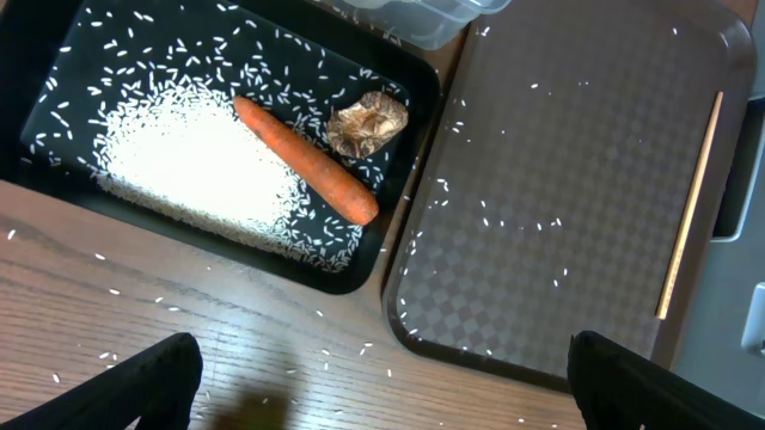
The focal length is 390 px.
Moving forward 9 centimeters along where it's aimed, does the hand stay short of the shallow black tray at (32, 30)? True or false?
true

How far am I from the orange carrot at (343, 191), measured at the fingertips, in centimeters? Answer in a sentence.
The gap from the gripper tips to the orange carrot at (343, 191) is around 20.3 centimeters.

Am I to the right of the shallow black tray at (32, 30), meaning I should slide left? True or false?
true

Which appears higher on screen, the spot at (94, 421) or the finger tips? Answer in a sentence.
In the photo, the finger tips appear higher than the spot at (94, 421).

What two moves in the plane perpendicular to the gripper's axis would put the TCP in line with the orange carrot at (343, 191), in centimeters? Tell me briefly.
You'd move 3.1 centimeters to the left and 3.9 centimeters down.

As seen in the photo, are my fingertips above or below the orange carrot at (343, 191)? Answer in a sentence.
In the photo, the fingertips are below the orange carrot at (343, 191).

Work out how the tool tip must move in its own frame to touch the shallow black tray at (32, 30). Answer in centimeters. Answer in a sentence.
You'd move 23.1 centimeters to the left, 7.0 centimeters up and 20.9 centimeters forward.

